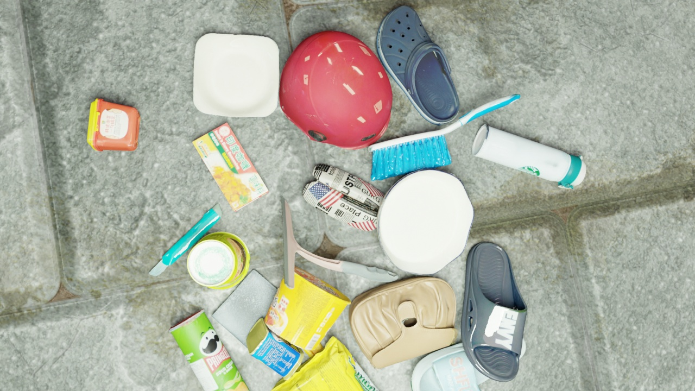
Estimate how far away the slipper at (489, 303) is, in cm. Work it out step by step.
Edges: (500, 246), (488, 378)
Physical size across the line of sight ≈ 24.5 cm
Size in pixels = sqrt((500 - 488)^2 + (378 - 246)^2) = 133 px
Focal length ≈ 500 px
Distance from the camera = focal length * physical size / size in pixels = 500 * 24.5 / 133 = 92.1 cm
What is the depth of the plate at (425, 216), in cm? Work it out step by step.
Edges: (425, 169), (425, 275)
Physical size across the line of sight ≈ 20.3 cm
Size in pixels = 275 - 169 = 106 px
Distance from the camera = focal length * physical size / size in pixels = 500 * 20.3 / 106 = 95.8 cm
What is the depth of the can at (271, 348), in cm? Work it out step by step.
Edges: (250, 330), (296, 370)
Physical size across the line of sight ≈ 11.0 cm
Size in pixels = sqrt((296 - 250)^2 + (370 - 330)^2) = 61 px
Distance from the camera = focal length * physical size / size in pixels = 500 * 11.0 / 61 = 90.2 cm
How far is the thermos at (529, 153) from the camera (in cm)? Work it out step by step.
Edges: (473, 139), (584, 177)
Physical size across the line of sight ≈ 23.8 cm
Size in pixels = sqrt((584 - 473)^2 + (177 - 139)^2) = 117 px
Distance from the camera = focal length * physical size / size in pixels = 500 * 23.8 / 117 = 101.7 cm
